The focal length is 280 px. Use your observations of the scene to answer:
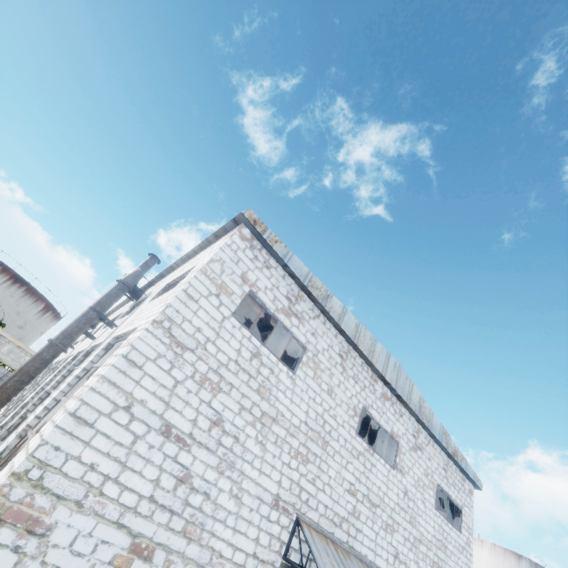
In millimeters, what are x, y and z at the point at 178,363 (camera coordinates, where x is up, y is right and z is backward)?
(-1878, -2487, -6715)

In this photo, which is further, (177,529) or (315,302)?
(315,302)

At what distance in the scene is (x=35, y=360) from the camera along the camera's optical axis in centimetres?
965

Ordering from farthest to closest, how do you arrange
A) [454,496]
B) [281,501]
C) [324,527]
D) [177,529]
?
[454,496], [324,527], [281,501], [177,529]

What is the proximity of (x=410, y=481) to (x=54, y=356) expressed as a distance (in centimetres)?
1455

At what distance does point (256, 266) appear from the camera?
8961 mm

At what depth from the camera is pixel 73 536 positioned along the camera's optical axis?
4.90m

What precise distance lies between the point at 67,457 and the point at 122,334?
405 centimetres

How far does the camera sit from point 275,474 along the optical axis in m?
7.72

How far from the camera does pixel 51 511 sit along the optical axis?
479cm

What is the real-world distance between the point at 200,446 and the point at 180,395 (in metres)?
1.29

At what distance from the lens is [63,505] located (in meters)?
4.91

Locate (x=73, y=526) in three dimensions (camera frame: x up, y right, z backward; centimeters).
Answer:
(-421, -366, -493)

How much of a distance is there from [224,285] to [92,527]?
5.52m

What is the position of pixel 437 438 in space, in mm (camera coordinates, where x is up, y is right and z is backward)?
(-7323, 7281, -13430)

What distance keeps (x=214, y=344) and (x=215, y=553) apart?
4535 millimetres

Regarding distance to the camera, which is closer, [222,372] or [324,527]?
[222,372]

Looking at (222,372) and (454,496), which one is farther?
(454,496)

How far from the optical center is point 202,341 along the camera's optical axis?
285 inches

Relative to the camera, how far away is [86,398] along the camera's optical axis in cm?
545

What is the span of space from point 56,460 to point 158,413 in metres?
1.77

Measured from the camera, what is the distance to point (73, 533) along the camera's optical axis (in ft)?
16.1

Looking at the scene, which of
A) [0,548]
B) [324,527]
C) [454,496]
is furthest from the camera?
[454,496]
